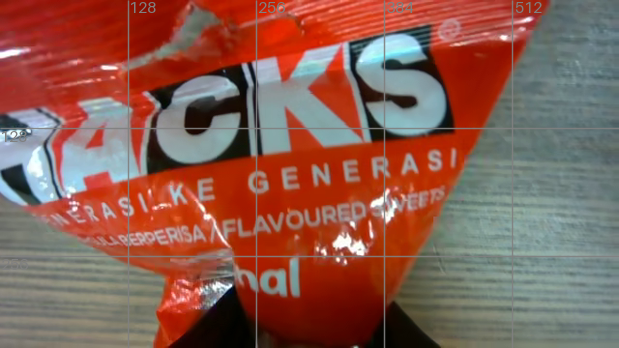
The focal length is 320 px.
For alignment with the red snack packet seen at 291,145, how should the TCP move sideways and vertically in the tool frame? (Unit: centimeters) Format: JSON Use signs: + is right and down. {"right_cm": -0.3, "down_cm": -4.8}
